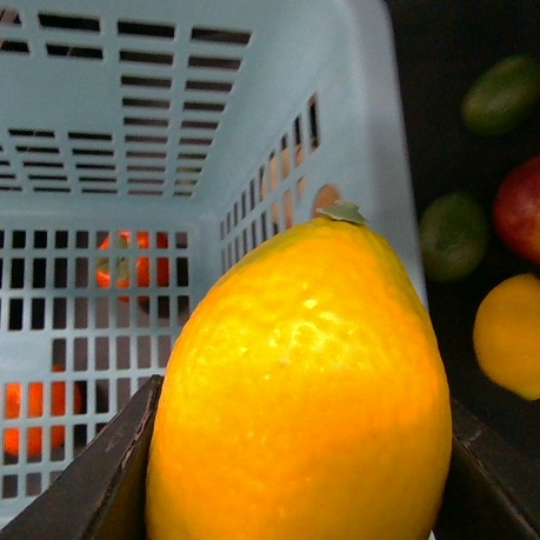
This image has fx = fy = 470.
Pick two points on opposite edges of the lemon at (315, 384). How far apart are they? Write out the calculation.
Actual size ≈ 4.6 cm
Edge pixels: (164, 384), (447, 384)
Apparent size = 447 − 164 = 283 px
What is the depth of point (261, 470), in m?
0.065
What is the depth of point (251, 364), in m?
0.069
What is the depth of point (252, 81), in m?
0.223
